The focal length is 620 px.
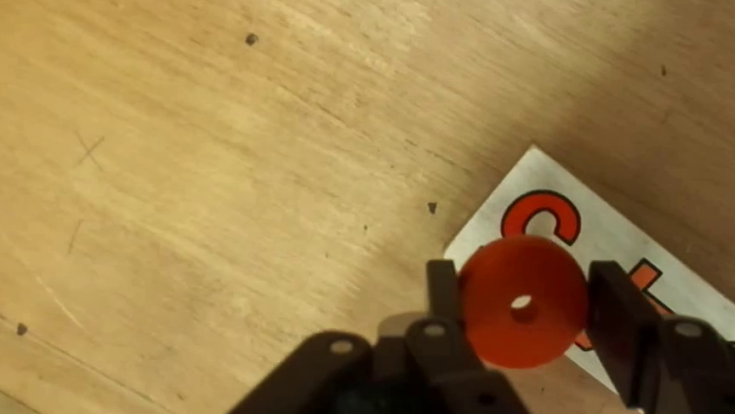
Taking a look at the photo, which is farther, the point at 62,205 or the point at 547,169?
the point at 62,205

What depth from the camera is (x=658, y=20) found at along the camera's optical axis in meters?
0.207

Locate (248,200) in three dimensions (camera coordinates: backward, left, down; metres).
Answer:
(-0.253, 0.047, -0.002)

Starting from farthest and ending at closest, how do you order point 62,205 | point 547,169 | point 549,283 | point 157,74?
point 62,205, point 157,74, point 547,169, point 549,283

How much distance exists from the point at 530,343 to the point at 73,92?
0.664ft

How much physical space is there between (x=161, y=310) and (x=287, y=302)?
0.056 meters

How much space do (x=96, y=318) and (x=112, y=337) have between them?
0.036 ft

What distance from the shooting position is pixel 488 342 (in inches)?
6.45

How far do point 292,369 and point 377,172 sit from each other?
13.5 cm

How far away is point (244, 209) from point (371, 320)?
68 millimetres

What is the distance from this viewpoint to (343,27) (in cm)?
23.0

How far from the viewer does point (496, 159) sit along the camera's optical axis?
0.229 meters

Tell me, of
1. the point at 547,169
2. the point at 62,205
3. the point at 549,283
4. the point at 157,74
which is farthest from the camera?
the point at 62,205

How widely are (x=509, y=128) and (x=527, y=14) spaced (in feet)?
0.132

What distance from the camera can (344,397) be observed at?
109mm

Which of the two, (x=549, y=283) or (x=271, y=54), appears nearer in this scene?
(x=549, y=283)

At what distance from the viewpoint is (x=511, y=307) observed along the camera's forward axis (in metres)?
0.164

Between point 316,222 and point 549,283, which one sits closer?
point 549,283

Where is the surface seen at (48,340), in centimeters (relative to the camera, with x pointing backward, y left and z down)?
(-28.8, 14.1, 5.9)

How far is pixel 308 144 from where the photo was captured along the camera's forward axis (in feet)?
0.797

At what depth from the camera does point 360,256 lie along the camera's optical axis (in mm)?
249

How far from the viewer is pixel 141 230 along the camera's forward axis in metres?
0.266

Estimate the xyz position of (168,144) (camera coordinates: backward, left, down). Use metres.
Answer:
(-0.254, 0.079, -0.025)
